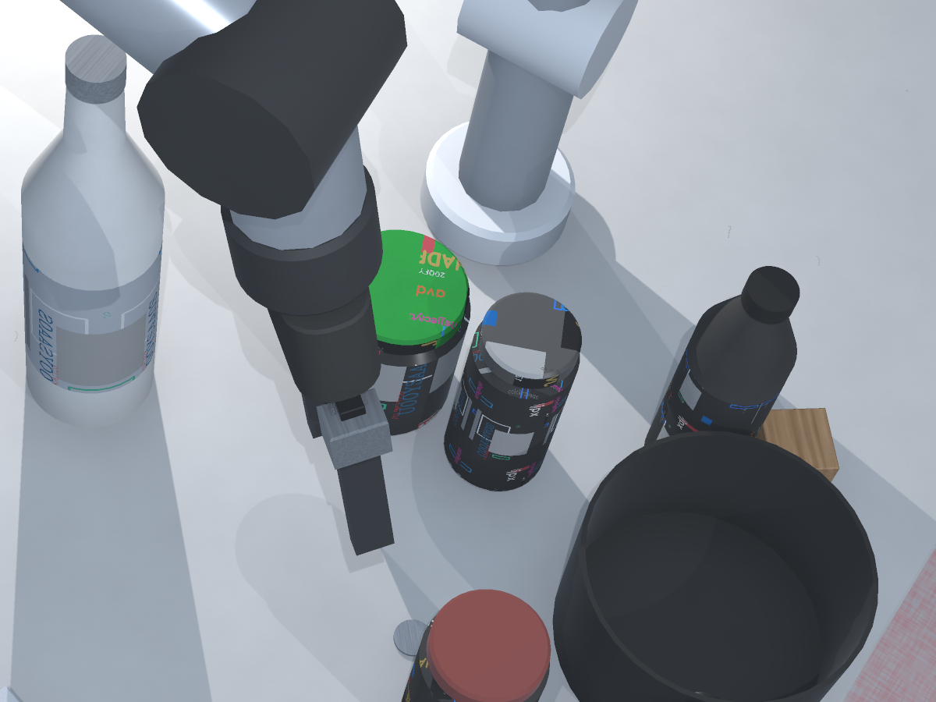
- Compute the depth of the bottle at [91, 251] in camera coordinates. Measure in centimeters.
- The bottle at [91, 251] is at a depth of 115.8 cm.
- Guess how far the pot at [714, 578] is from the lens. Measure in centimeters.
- The pot at [714, 578] is at a depth of 132.3 cm.
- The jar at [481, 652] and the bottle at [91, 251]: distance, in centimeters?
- The distance of the jar at [481, 652] from the bottle at [91, 251] is about 29.4 cm.
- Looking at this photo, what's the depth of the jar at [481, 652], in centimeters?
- The camera sees the jar at [481, 652] at a depth of 116.3 cm.
